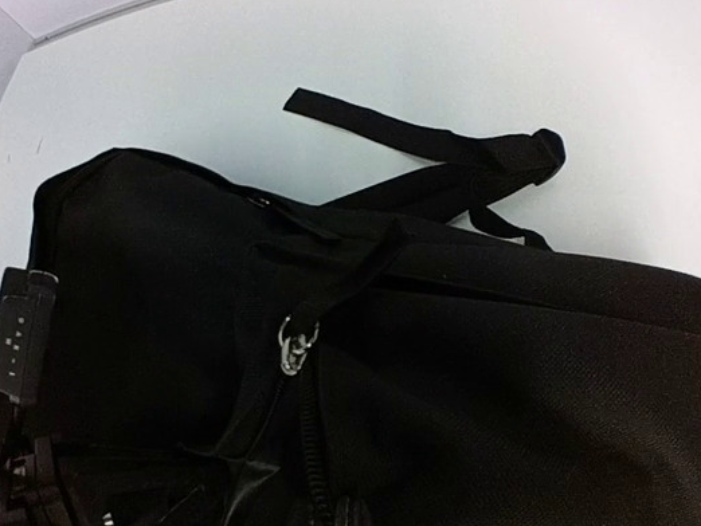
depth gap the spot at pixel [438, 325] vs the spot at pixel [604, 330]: 3.0 centimeters
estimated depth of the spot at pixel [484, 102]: 33.5 centimeters
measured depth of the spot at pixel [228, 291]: 24.3 centimeters
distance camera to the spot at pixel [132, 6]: 51.2 centimeters
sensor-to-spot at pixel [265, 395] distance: 20.9 centimeters
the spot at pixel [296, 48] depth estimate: 39.4 centimeters
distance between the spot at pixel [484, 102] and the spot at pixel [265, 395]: 26.7 centimeters
